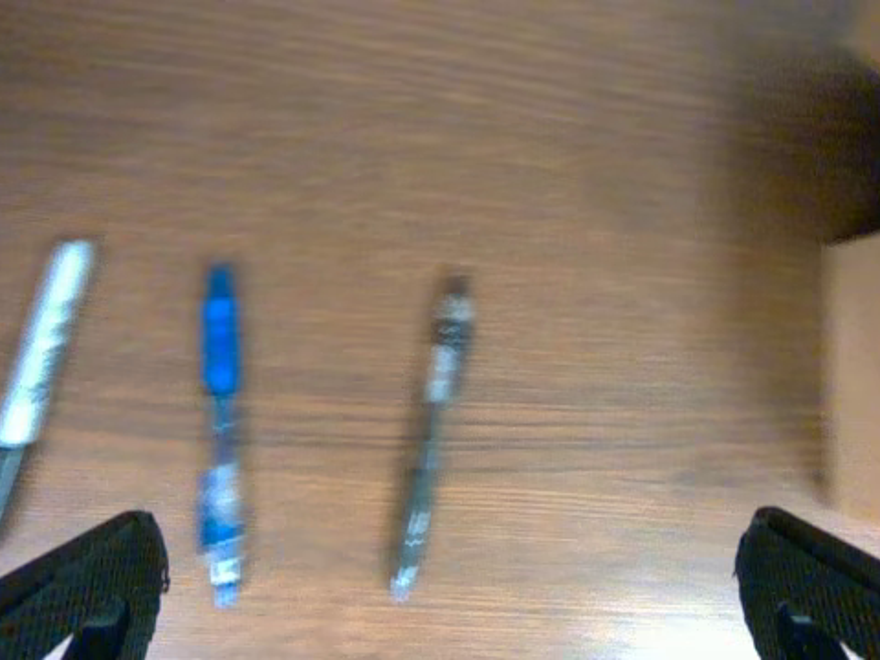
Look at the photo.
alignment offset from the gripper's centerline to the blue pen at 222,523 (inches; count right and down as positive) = (-4, 4)
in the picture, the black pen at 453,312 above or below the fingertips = above
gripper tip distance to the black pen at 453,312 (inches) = 7
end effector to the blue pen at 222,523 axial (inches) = 5
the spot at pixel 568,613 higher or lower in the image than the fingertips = lower
